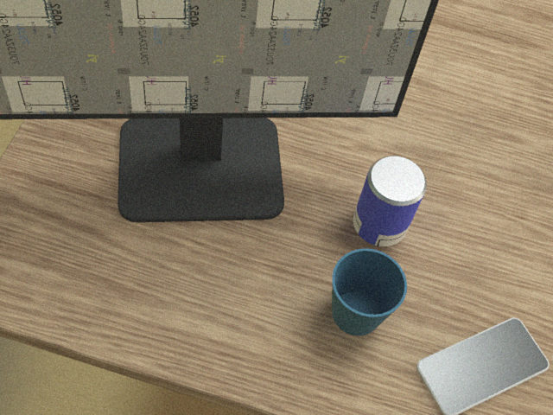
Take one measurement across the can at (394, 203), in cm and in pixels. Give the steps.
True size ≈ 7.2 cm
Edges: (362, 190), (416, 212)
Size in pixels = √((416 - 362)² + (212 - 190)²) = 58 px
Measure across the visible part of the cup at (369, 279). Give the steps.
True size ≈ 10.1 cm
Edges: (369, 249), (369, 333)
Size in pixels = 333 - 249 = 84 px
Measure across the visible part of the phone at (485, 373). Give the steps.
True size ≈ 7.4 cm
Edges: (468, 338), (496, 394)
Size in pixels = √((496 - 468)² + (394 - 338)²) = 63 px
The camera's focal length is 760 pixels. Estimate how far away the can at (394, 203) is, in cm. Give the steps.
Depth = focal length × true size / size in pixels = 760 × 7.2 / 58 = 94.3 cm
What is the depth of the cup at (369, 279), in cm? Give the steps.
Depth = focal length × true size / size in pixels = 760 × 10.1 / 84 = 91.4 cm
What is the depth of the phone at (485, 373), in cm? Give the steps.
Depth = focal length × true size / size in pixels = 760 × 7.4 / 63 = 89.3 cm
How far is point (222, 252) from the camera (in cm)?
98.4
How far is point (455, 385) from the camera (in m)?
0.91
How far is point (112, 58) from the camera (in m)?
0.85
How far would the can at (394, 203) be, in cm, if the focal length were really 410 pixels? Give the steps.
Depth = focal length × true size / size in pixels = 410 × 7.2 / 58 = 50.9 cm
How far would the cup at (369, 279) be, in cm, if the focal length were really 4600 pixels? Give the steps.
Depth = focal length × true size / size in pixels = 4600 × 10.1 / 84 = 553.1 cm
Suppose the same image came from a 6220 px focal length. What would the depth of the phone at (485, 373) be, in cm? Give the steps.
Depth = focal length × true size / size in pixels = 6220 × 7.4 / 63 = 730.6 cm
